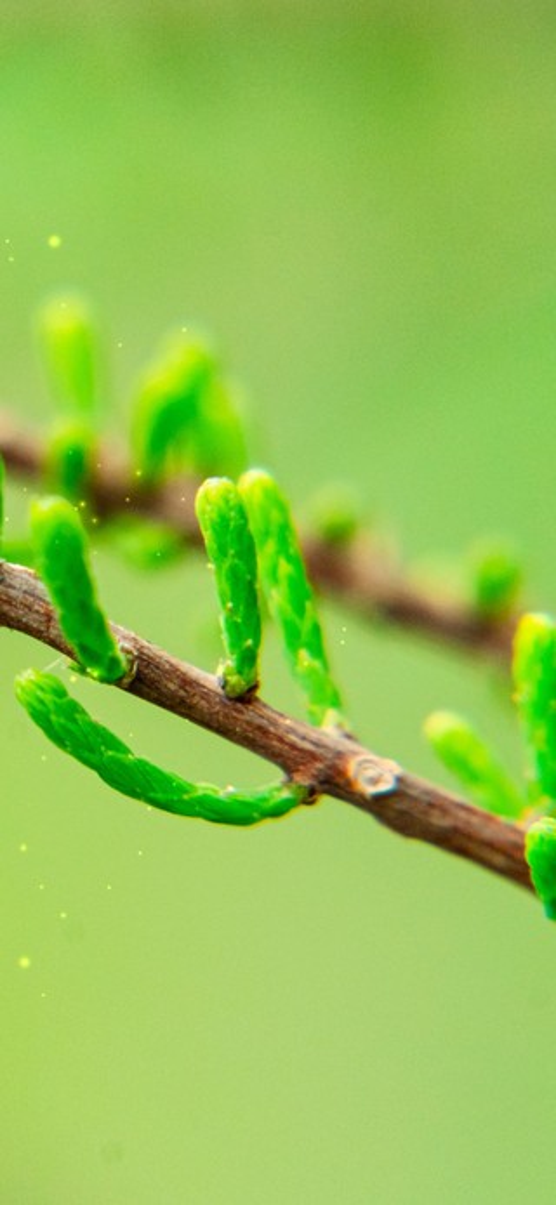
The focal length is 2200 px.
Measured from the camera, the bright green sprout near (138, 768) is 11.8 cm away.
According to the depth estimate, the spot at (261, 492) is 12.7 cm from the camera.
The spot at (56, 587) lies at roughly 11.1 cm from the camera.
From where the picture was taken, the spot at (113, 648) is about 11.3 cm away.
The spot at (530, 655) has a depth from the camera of 13.0 cm.
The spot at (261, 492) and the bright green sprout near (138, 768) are 1.9 cm apart.
